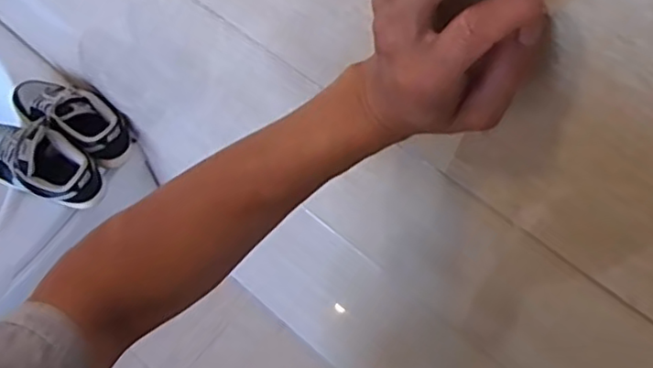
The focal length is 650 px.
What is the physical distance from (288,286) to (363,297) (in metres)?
0.183

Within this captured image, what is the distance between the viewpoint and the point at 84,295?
400mm

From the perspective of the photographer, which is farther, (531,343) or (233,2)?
(531,343)

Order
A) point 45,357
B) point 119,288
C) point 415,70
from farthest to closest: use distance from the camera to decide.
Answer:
1. point 119,288
2. point 45,357
3. point 415,70

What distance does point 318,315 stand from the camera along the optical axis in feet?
5.212

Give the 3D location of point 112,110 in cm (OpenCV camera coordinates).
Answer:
(-38.0, -13.0, 112.5)

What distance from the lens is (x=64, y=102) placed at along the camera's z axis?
44.03 inches

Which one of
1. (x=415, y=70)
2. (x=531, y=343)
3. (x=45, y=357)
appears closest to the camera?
(x=415, y=70)

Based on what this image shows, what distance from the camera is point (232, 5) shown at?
0.545 metres

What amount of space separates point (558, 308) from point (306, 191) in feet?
4.089

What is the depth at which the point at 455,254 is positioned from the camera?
1590mm

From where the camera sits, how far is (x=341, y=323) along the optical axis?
1604 mm

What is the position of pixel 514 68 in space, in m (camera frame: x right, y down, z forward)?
(0.092, -0.057, 0.321)

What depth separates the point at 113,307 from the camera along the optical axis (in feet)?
1.334

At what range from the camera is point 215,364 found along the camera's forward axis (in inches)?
61.57

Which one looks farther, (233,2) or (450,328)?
(450,328)

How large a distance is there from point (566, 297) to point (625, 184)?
1.224m

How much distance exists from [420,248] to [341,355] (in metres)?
0.315

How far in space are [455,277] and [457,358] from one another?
7.13 inches

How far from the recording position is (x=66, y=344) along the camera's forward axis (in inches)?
14.73

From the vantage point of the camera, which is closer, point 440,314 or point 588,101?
point 588,101

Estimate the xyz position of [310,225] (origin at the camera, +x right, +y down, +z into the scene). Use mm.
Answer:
(-42, 100, 1599)

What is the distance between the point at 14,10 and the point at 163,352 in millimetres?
1007
